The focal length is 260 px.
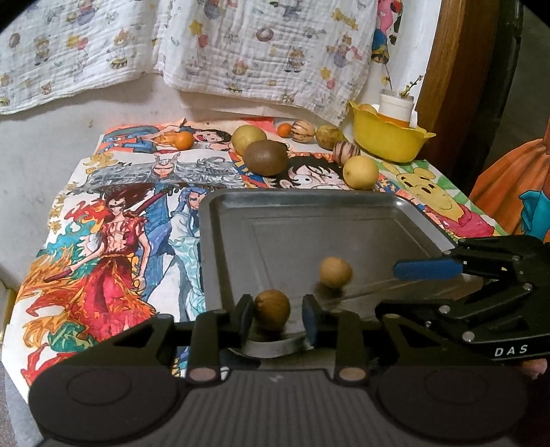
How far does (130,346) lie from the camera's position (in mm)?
71

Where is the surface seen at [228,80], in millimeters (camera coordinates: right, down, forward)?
(-98, -313, 428)

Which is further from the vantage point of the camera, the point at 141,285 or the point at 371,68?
the point at 371,68

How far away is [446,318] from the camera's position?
0.116 m

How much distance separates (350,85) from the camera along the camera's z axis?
514 mm

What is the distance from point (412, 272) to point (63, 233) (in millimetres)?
335

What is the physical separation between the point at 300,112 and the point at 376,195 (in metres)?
0.325

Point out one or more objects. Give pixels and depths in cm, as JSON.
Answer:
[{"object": "brown fruit", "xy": [272, 309], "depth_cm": 15.2}]

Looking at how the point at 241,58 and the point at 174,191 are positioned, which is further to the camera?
the point at 241,58

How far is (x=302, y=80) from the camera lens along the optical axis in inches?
19.05

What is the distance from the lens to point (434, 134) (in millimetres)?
493

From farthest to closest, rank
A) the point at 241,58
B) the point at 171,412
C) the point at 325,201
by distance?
the point at 241,58
the point at 325,201
the point at 171,412

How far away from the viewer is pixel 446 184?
50.8cm

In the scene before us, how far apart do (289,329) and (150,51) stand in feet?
1.709

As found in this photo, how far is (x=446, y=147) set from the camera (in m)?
0.593

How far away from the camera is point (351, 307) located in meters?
0.208

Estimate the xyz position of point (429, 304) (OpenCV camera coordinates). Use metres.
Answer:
(0.093, 0.040, 0.133)

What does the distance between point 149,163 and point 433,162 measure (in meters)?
0.715
